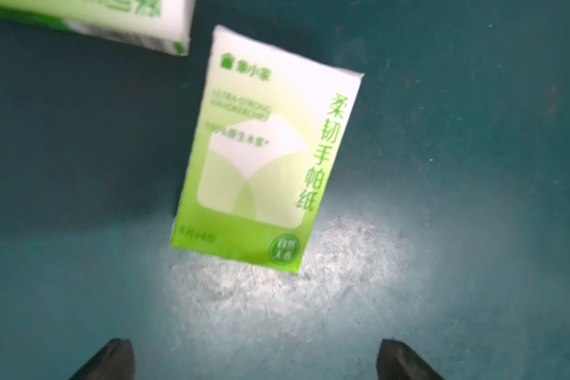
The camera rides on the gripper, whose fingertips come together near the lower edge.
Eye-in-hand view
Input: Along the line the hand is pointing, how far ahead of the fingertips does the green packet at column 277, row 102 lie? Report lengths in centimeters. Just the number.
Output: 3.8
